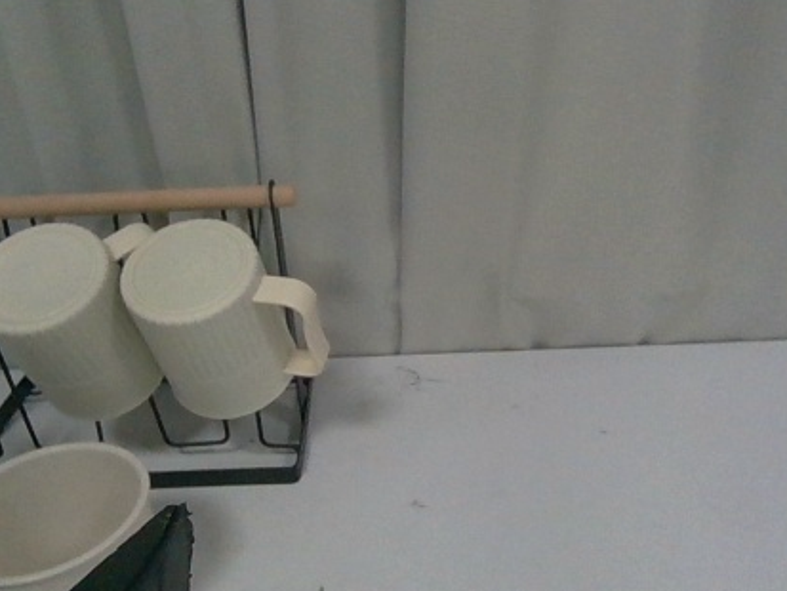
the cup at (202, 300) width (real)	8.3 cm
